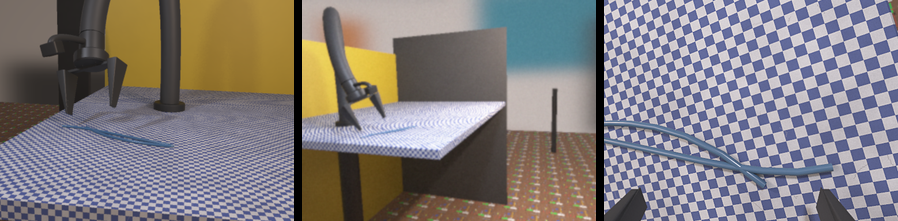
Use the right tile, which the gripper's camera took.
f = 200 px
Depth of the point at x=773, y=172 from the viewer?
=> About 15cm
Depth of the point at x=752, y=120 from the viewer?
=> About 16cm
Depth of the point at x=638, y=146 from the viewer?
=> About 18cm
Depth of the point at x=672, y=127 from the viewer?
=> About 17cm
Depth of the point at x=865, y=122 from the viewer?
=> About 14cm
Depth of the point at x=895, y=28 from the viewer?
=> About 13cm
